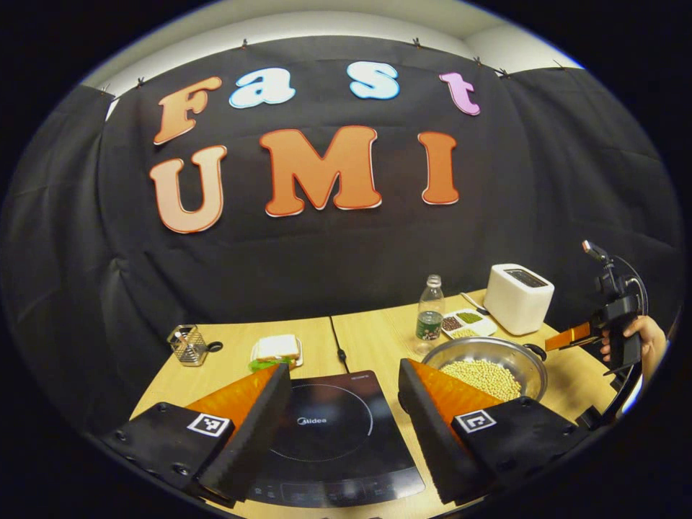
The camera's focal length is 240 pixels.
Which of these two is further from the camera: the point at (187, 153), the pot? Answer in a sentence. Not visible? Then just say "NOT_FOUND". Comparing how far the point at (187, 153) and the pot are from the camera, the farther is the point at (187, 153).
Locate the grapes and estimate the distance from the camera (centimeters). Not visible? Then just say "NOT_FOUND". NOT_FOUND
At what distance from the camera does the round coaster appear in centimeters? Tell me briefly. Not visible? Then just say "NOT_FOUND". NOT_FOUND
